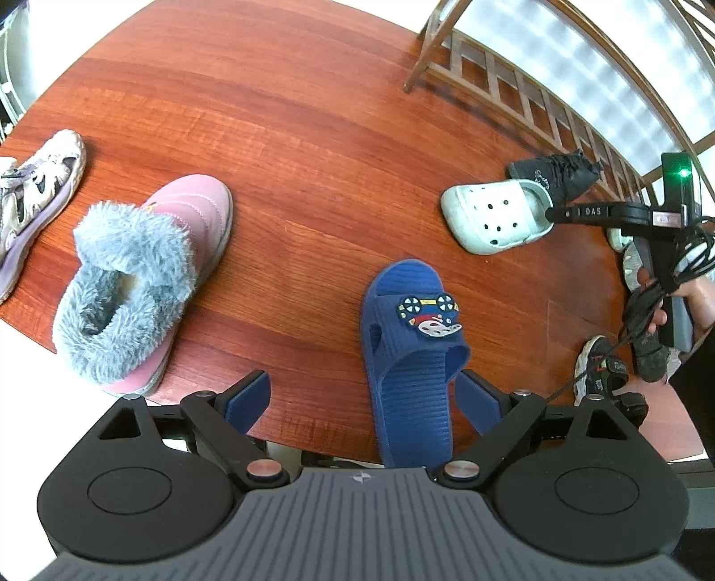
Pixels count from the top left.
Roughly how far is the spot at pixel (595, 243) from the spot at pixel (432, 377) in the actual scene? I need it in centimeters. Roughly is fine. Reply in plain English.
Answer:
Around 44 centimetres, point to point.
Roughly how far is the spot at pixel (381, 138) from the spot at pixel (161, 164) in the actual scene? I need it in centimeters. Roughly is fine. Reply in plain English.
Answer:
Around 25 centimetres, point to point.
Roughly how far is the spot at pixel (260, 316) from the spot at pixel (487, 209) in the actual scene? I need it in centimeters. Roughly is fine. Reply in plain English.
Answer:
Around 26 centimetres, point to point.
